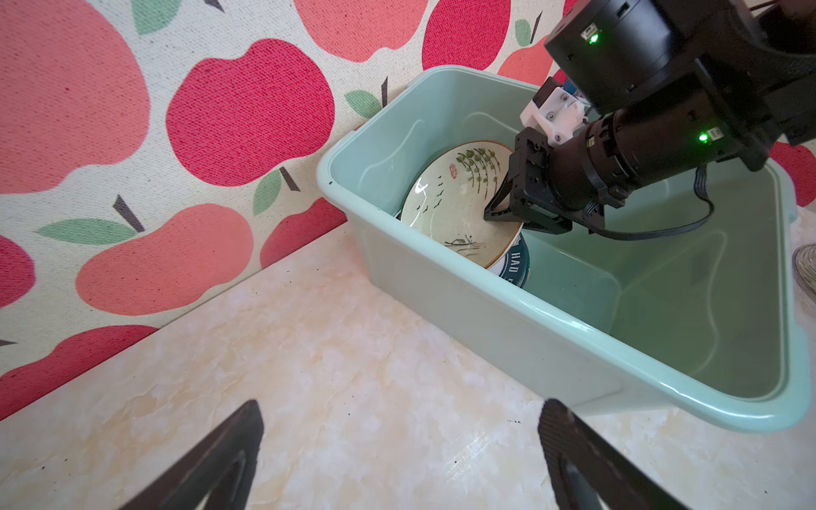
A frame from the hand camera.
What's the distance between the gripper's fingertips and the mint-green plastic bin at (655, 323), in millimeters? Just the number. 332
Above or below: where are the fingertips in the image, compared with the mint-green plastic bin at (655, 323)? below
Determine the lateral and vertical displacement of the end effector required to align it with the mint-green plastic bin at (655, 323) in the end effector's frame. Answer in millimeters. 267 right / 108 down
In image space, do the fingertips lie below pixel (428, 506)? no
